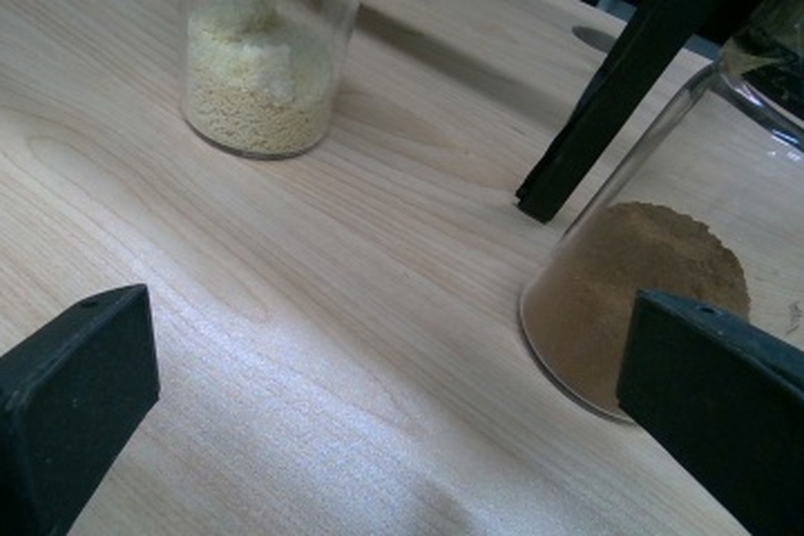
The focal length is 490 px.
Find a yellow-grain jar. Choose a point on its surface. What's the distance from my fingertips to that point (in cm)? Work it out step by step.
Where the fingertips would meet: at (381, 305), depth ≈ 11.2 cm
Yellow-grain jar: at (262, 77), depth ≈ 15.7 cm
Forward = object depth - fingertip depth = 15.7 - 11.2 = 4.5 cm
Right of the fingertips ≈ -3.5 cm
Down from the fingertips ≈ -7.1 cm
Straight-line distance = sqrt(forward^2 + right^2 + down^2) = sqrt(4.5^2 + (-3.5)^2 + (-7.1)^2) = 9.1 cm
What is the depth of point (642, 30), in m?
0.139
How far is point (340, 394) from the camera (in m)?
0.125
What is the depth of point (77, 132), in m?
0.166
